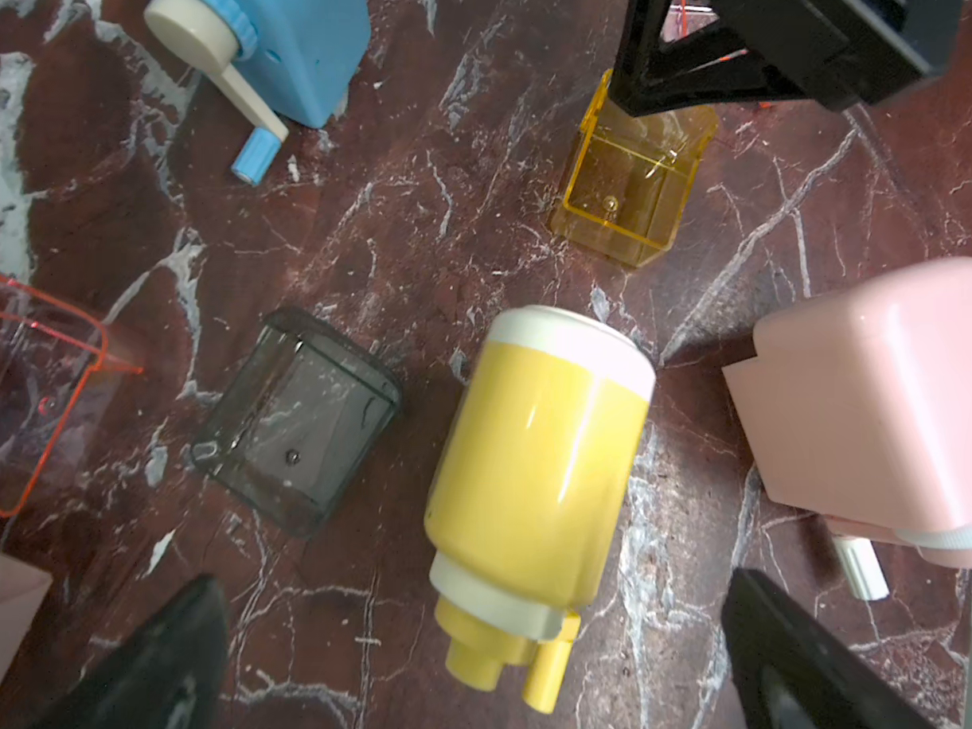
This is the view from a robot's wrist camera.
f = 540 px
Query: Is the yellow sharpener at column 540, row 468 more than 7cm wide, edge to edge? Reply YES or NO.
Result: NO.
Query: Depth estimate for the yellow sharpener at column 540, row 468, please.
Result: 12.7cm.
